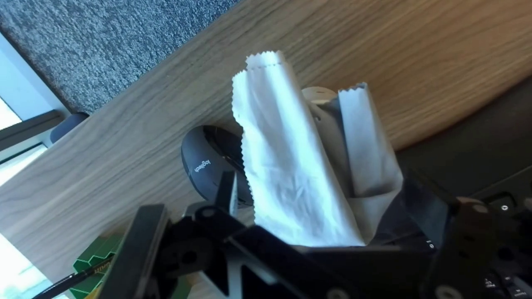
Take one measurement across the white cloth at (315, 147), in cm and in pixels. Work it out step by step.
Real size: about 8.7 cm
Opposite edges: (244, 162), (384, 134)
Size in the image = sqrt((384 - 244)^2 + (162 - 134)^2) = 143 px
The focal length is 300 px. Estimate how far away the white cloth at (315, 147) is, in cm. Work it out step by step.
Distance from the camera = focal length * real size / size in the image = 300 * 8.7 / 143 = 18.3 cm
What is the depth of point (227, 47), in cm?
29.1
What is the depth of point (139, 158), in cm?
35.6
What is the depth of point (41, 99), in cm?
117.7
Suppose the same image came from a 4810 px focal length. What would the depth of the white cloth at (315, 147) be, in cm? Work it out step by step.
Distance from the camera = focal length * real size / size in the image = 4810 * 8.7 / 143 = 292.6 cm
